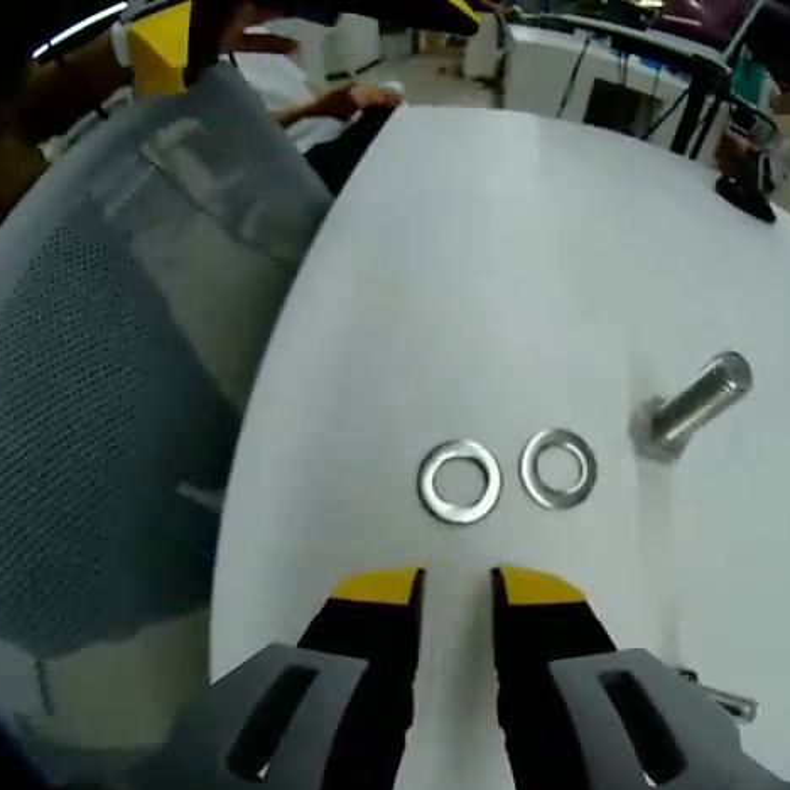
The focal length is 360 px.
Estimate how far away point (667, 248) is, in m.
0.221
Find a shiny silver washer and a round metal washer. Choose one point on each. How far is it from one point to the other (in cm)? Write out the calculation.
Shiny silver washer: at (554, 438), depth ~ 15.7 cm
Round metal washer: at (463, 448), depth ~ 15.5 cm
Gap across the image ~ 4.2 cm
Depth gap = 15.7 - 15.5 = 0.2 cm
Total distance = sqrt(gap across the image**2 + depth gap**2) = sqrt(4.2**2 + 0.2**2) = 4.2 cm
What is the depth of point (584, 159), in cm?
27.9
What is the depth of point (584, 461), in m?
0.152
